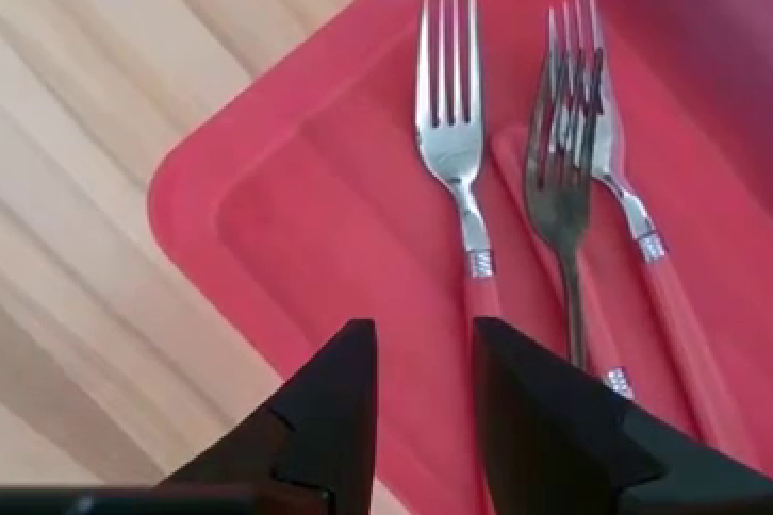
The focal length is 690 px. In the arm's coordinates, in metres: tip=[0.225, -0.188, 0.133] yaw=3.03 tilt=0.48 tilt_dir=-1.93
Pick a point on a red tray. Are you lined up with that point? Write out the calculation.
Red tray: pixel (309, 177)
Where the gripper would land: (348, 316)
Error right in the picture ≈ -0.015 m
Error up in the picture ≈ 0.050 m
Picture right, in the arm's axes = (cos(yaw), sin(yaw)) = (cos(3.03), sin(3.03)) = (-0.994, 0.111)
Picture up, in the arm's axes = (-sin(yaw), cos(yaw)) = (-0.111, -0.994)
Move = error right × picture right + error up × picture up = -0.015 × (-0.994, 0.111) + 0.050 × (-0.111, -0.994) = (0.009, -0.051) m
New position = tip + move = (0.225, -0.188) + (0.009, -0.051) = (0.234, -0.239) m
Distance to move = √(0.009² + (-0.051)²) = 0.052 m
Lined up (within 0.02 m)? 0.052 ≥ 0.02, so no
